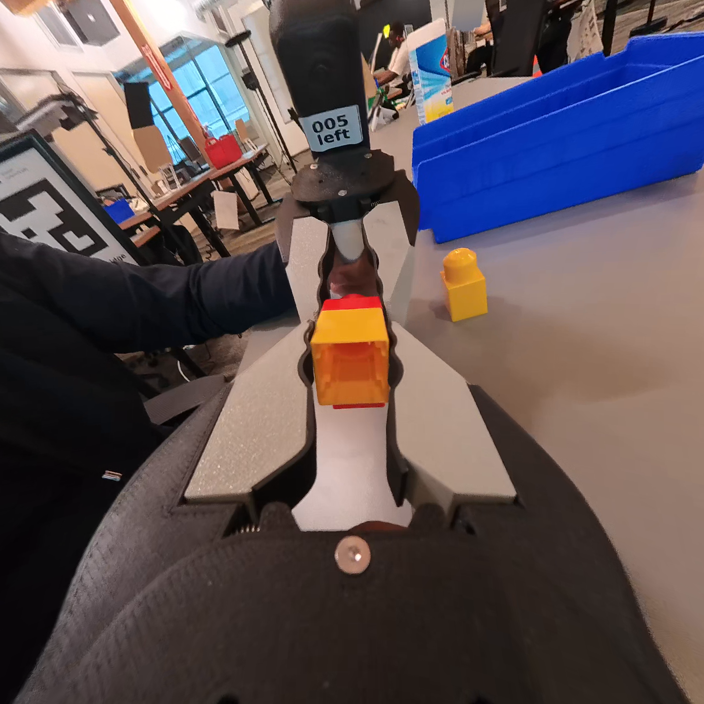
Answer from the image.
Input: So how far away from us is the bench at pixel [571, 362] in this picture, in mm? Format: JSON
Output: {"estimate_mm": 206}
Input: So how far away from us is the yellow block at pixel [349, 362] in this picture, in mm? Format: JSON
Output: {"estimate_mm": 122}
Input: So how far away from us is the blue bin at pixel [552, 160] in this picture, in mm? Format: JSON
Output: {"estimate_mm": 305}
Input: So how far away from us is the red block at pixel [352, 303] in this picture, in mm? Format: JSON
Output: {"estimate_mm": 145}
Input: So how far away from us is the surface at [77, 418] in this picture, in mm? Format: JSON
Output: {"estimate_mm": 309}
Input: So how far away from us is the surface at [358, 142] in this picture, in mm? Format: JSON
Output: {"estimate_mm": 213}
